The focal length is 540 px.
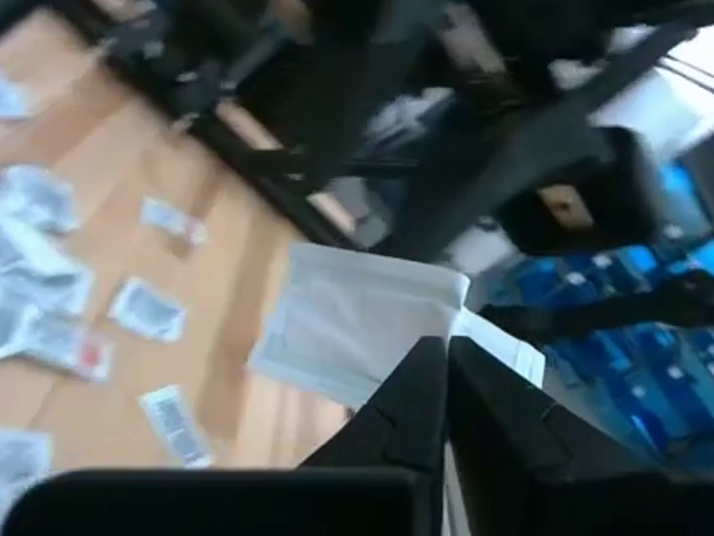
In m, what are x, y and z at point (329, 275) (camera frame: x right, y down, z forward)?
(-0.006, 0.002, 0.130)

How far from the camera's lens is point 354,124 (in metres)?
0.124

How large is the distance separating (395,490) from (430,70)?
0.171 m

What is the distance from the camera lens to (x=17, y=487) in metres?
0.279

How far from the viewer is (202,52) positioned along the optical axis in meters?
0.613

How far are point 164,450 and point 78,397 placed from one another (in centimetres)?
6.4

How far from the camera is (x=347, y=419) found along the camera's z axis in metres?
0.548

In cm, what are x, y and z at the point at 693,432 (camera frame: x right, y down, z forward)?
(312.6, 152.9, 470.2)

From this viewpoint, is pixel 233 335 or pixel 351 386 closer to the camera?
pixel 351 386

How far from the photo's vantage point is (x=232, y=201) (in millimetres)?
635

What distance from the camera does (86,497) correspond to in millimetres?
36

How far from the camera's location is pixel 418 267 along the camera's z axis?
12.2 centimetres

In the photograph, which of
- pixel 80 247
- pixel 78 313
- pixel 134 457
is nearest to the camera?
pixel 134 457

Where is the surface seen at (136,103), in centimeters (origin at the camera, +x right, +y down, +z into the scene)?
(-23.7, -17.8, 59.7)

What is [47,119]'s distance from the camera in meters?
0.471

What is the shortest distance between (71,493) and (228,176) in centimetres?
65.5

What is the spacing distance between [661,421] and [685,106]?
291.4cm

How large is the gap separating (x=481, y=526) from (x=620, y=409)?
5.677 m

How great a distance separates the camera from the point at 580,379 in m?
5.038

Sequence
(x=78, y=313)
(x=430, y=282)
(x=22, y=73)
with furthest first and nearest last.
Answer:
(x=22, y=73) → (x=78, y=313) → (x=430, y=282)

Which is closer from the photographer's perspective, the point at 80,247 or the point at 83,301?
the point at 83,301

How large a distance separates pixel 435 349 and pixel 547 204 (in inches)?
5.09
